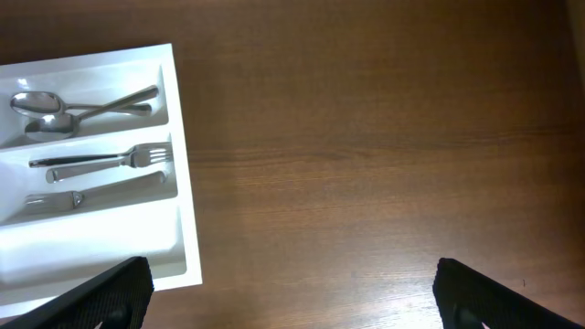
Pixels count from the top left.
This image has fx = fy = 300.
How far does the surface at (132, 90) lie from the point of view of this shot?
Approx. 18.0in.

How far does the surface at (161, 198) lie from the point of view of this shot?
Approx. 15.9in.

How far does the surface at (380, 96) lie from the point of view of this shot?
Approx. 18.9in.

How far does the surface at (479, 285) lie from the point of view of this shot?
Approx. 2.9in.

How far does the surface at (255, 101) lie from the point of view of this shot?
Approx. 18.4in.

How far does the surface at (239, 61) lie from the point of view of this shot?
Approx. 18.7in.

